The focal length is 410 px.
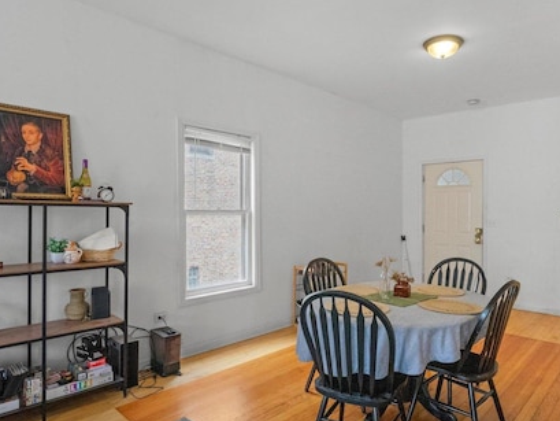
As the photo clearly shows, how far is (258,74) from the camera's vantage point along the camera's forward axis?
4307 mm

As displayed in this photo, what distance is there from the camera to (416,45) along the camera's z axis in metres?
3.61

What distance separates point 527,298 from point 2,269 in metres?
5.60

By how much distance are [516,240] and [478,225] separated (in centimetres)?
53

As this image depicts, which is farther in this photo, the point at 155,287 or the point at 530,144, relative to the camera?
the point at 530,144

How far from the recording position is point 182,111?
373 cm

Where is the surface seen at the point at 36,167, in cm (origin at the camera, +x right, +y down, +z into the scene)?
(-162, -28, 292)

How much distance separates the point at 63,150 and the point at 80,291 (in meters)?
0.99

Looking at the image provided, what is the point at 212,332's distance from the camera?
3.94 metres

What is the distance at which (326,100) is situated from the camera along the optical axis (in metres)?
5.08

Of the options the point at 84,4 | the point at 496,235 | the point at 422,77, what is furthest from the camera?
the point at 496,235

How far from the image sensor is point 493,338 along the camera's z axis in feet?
7.30

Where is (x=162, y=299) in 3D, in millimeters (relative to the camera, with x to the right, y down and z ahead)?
(-983, 755, 3596)

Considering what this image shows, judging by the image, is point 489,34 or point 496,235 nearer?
point 489,34

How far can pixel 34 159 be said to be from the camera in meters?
2.92

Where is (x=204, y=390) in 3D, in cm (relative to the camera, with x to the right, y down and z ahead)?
(-54, 131, 307)

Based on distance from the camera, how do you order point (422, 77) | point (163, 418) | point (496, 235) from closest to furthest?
1. point (163, 418)
2. point (422, 77)
3. point (496, 235)

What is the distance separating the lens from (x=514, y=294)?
2.26 metres

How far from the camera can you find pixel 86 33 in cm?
320

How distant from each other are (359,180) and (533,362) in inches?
117

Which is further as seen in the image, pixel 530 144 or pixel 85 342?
pixel 530 144

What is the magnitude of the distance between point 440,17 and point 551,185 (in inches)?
124

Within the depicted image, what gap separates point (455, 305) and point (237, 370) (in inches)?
73.3
